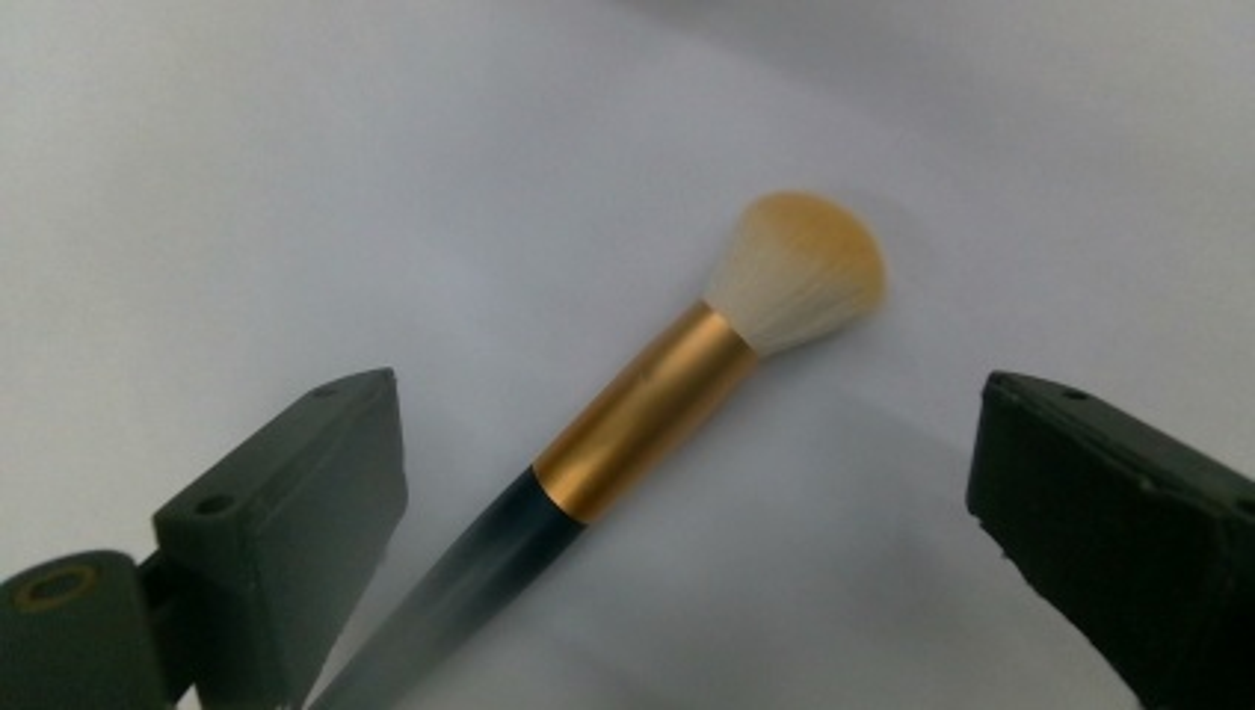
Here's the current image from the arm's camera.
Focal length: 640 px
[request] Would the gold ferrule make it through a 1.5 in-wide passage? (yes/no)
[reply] Yes.
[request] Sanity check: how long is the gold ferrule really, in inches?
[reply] 1.8 in.
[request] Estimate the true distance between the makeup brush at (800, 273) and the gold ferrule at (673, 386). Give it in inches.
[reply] 1.2 in.
